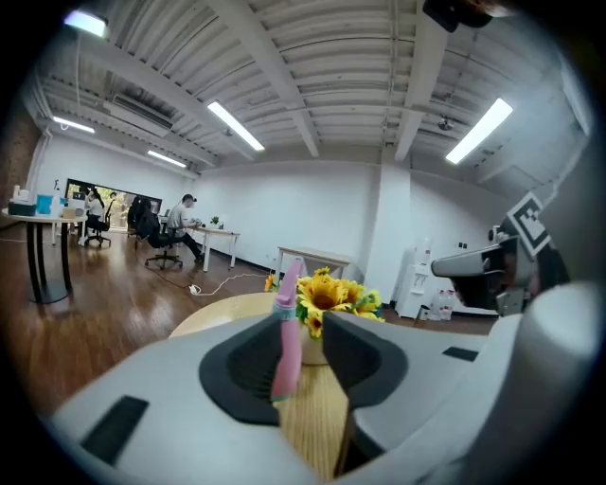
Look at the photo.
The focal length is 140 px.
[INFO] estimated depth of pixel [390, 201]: 8 ft
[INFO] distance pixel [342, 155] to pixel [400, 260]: 8 ft
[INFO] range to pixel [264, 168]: 11 ft
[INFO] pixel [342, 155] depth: 9 ft
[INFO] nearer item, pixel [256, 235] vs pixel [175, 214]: pixel [175, 214]
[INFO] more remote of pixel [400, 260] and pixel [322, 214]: pixel [322, 214]
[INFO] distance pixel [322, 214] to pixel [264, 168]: 6 ft
